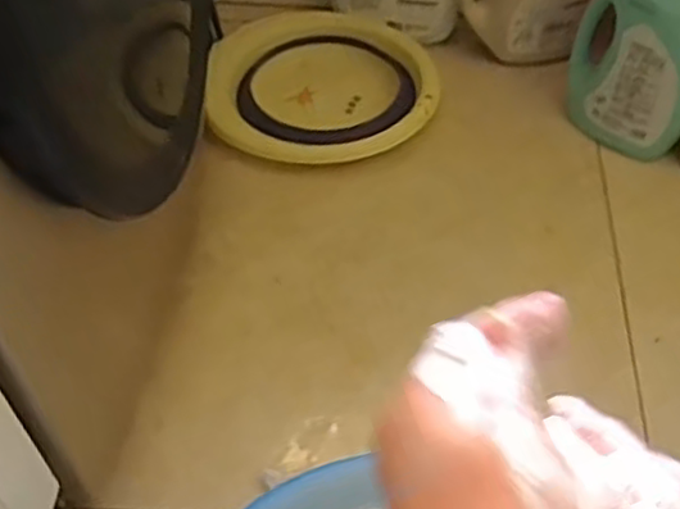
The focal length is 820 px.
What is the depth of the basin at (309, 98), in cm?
110.3
